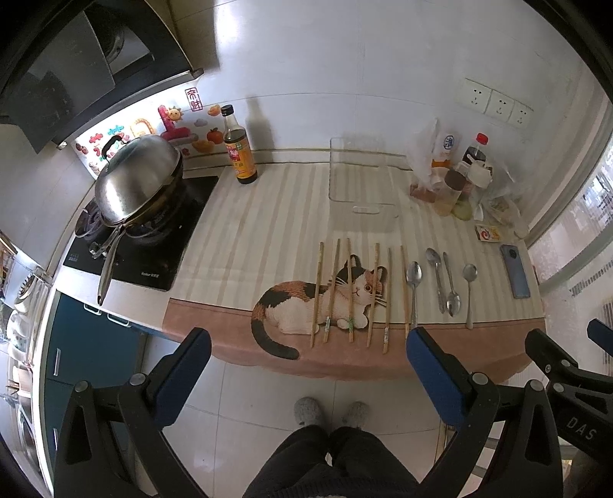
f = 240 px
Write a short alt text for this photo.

A kitchen counter seen from above, with chopsticks and spoons laid out in a row beside a stove.

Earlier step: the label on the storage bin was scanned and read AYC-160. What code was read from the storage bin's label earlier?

The code read from the storage bin's label was AYC-160.

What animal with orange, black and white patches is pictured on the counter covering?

A calico cat

Checking: how far is the lidded steel wok located at (x=134, y=180) from my camera right now?

approximately 42.4 cm

Taking 20 cm as the threshold, is the sauce bottle located at (x=240, y=148) beyond it from the camera?

yes

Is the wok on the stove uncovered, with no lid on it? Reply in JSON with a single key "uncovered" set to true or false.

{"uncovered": false}

